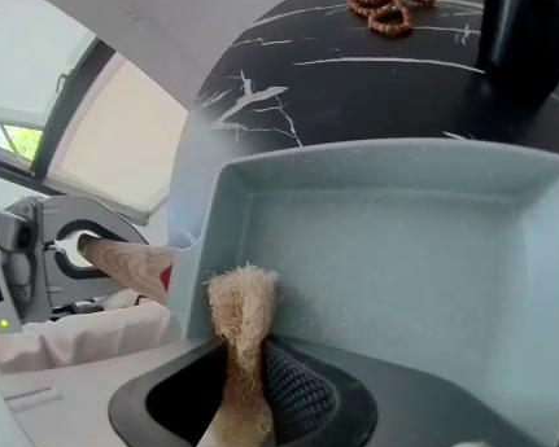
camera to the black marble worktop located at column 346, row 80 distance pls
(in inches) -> 5.9
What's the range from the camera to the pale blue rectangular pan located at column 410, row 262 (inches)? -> 3.8
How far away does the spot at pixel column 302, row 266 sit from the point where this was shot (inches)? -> 4.5
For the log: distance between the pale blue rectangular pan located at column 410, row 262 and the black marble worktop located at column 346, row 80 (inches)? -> 5.9
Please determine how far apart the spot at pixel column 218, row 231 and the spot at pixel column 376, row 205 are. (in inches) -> 3.7
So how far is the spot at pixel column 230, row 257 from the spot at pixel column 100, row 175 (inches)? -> 45.3
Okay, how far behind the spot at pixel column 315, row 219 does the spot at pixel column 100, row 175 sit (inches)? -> 25.7
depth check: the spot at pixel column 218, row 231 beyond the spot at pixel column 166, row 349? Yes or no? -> yes
